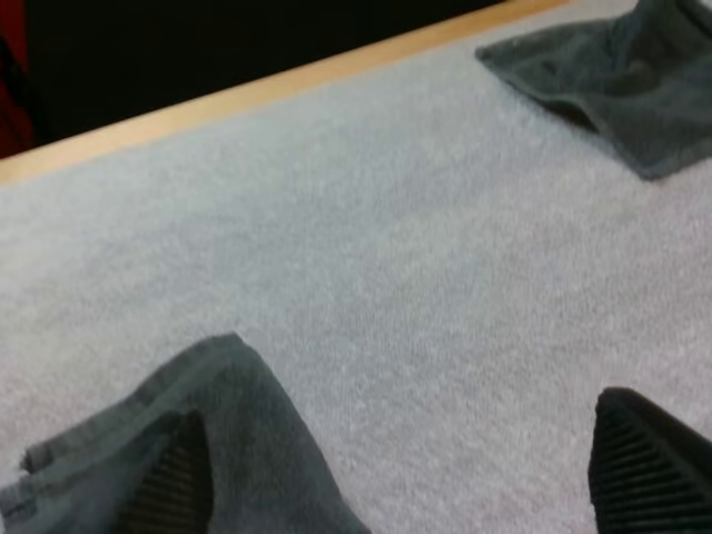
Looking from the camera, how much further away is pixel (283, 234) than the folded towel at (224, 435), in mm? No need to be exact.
176 millimetres
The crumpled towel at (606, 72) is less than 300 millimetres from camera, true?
No
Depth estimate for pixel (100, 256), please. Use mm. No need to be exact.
508 millimetres
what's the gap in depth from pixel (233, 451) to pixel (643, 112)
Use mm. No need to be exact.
185 millimetres
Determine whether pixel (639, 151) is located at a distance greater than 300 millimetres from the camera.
Yes
